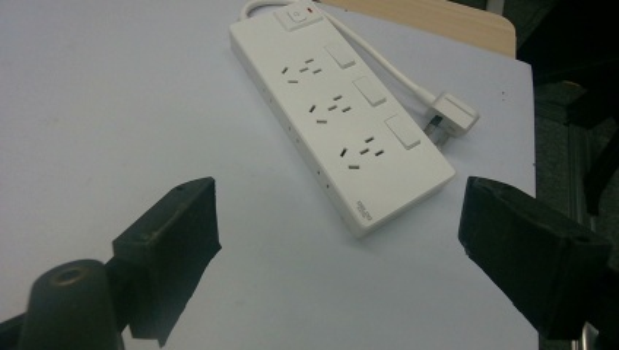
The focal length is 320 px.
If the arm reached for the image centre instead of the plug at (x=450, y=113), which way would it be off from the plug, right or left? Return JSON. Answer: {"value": "left"}
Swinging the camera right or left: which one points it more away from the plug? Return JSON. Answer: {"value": "left"}
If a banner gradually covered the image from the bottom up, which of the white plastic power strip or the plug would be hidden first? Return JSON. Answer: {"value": "the white plastic power strip"}
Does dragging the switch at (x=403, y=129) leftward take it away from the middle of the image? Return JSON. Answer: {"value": "no"}
